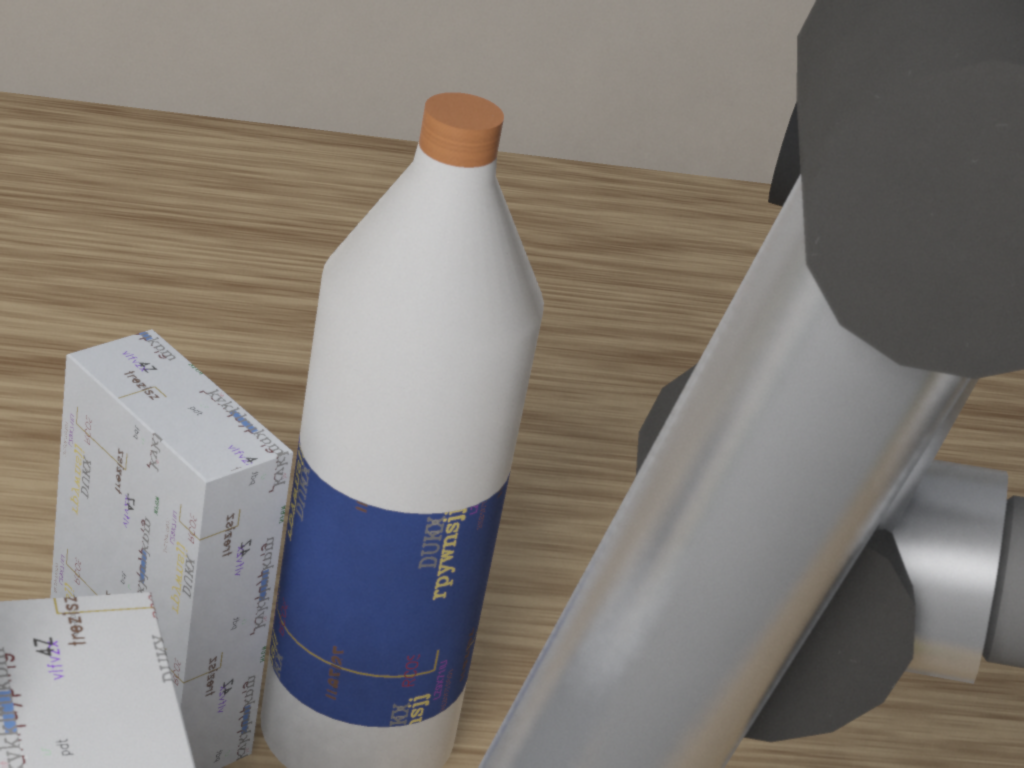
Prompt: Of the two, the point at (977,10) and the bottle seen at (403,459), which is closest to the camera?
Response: The point at (977,10)

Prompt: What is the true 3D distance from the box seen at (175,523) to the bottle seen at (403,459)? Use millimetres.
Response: 97 mm

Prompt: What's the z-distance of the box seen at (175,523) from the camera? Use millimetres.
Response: 866 mm

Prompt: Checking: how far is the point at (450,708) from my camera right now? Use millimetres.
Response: 946 mm

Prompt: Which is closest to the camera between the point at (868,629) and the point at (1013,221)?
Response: The point at (1013,221)

